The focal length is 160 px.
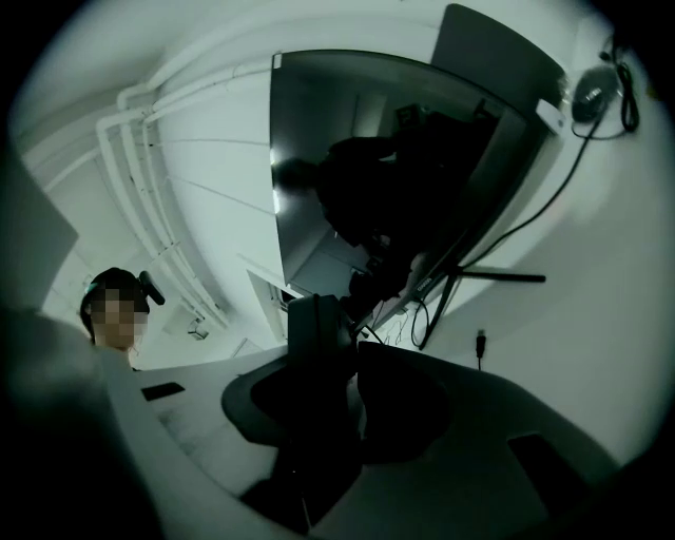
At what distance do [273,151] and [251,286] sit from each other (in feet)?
4.668

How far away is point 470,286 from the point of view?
0.293 meters

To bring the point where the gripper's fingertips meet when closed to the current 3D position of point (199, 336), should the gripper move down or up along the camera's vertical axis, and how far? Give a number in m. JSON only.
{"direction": "down", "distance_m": 1.441}

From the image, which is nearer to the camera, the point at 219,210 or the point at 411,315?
the point at 411,315

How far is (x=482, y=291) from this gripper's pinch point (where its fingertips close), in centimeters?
32.5

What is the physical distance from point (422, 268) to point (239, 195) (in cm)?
86.9

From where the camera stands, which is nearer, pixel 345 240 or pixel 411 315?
pixel 345 240

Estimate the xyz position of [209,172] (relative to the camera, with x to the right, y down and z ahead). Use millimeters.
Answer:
(-729, -536, 675)

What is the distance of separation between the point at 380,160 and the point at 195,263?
2.739 meters

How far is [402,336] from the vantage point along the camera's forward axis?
1.756 feet

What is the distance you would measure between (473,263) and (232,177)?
989mm

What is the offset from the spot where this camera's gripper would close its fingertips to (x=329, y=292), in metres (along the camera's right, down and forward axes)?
(-0.021, 0.023, 0.369)

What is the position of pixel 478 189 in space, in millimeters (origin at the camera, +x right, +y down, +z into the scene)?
(181, -102, 156)

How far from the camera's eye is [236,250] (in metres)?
1.099

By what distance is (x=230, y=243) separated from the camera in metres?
1.074

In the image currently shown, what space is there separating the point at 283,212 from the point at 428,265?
0.315 meters

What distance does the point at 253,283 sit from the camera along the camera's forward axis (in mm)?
1377

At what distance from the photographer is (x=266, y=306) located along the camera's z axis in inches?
71.80

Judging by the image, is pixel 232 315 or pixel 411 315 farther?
pixel 232 315

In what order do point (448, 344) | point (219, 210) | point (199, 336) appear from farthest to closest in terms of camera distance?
point (199, 336) → point (219, 210) → point (448, 344)

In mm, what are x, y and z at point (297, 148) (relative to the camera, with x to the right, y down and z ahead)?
(-66, -194, 220)

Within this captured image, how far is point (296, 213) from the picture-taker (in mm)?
318

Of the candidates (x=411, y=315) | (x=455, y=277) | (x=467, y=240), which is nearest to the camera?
(x=467, y=240)

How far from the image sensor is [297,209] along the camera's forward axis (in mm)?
310

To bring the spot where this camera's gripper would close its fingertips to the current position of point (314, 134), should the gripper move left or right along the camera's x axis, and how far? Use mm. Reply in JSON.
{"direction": "left", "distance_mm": 29}

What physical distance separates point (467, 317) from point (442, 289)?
154mm

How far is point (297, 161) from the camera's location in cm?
23.8
